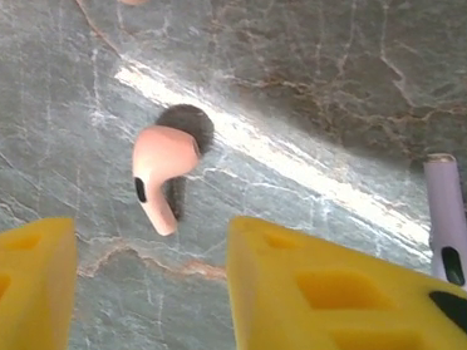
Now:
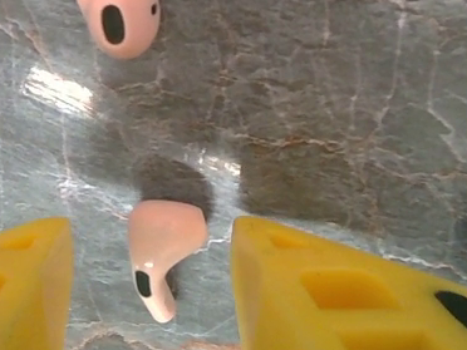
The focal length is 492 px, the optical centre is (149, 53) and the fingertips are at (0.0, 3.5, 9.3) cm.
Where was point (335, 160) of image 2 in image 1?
[305, 101]
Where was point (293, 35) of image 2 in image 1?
out of view
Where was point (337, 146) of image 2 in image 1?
[306, 88]
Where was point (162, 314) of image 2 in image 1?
[161, 225]
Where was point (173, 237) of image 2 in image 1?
[170, 156]
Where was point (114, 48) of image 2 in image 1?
out of view
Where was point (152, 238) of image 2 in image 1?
[152, 155]
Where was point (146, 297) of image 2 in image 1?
[144, 203]
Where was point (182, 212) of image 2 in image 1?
[180, 139]
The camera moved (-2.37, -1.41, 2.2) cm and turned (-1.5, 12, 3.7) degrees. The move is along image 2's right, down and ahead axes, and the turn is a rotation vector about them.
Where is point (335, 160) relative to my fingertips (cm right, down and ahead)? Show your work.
Same point in image 1: (305, 101)
Lens distortion: small
With the camera's turn undone = (305, 101) rotated by (1.5, -12, -3.7) degrees = (199, 80)
Parallax in x = 199 - 335 = -136 px
Pixels from centre = 199 - 149 = 50 px
Depth = (focal length · move right - pixels from centre · move ahead) / parallax = (492 · (-2.37) - 50 · 2.2) / (-136) = (-1166.04 - 110) / (-136) = -1276.04 / (-136) = 9.4 cm
Right of the camera = (x - centre x) · depth / focal length = (335 - 149) · 9.4 / 492 = 3.6 cm
Down from the camera = (y - centre y) · depth / focal length = (160 - 53) · 9.4 / 492 = 2.0 cm
From the fingertips = (right, down, depth) - fingertips = (3.6, 2.0, 9.4) - (0.0, 3.5, 9.3) = (3.6, -1.5, 0.1) cm
If I closed now, would that point be between the fingertips? maybe
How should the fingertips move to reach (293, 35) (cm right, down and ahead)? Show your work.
Same point in image 1: out of view, so can't triangulate
Depth by eye ≈ 8.8 cm
Right of the camera = (x - centre x) · depth / focal length = (293 - 149) · 8.8 / 492 = 2.6 cm
Down from the camera = (y - centre y) · depth / focal length = (35 - 53) · 8.8 / 492 = -0.3 cm
From the fingertips = (right, down, depth) - fingertips = (2.6, -0.3, 8.8) - (0.0, 3.5, 9.3) = (2.6, -3.8, -0.5) cm
If I closed now, would that point be between the fingertips? no
